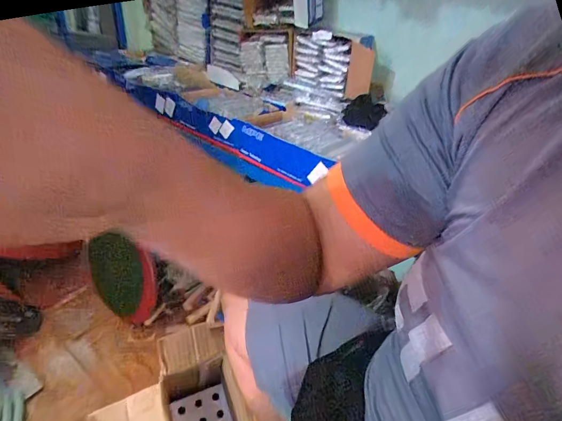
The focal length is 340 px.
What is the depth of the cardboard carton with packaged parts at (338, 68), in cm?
90.4
